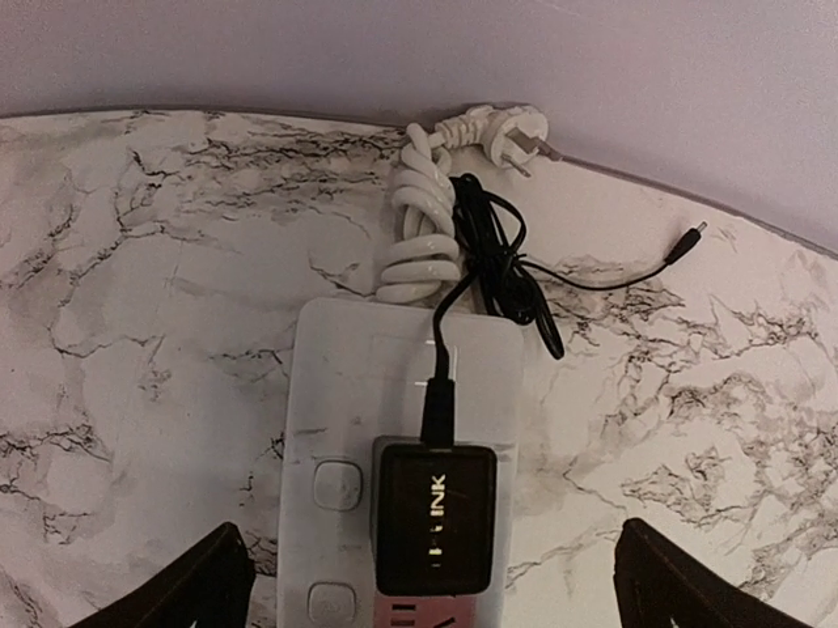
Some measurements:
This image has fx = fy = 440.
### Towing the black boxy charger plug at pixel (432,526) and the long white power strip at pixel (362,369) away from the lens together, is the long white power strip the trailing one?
no

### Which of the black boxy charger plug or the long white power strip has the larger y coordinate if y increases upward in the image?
the long white power strip

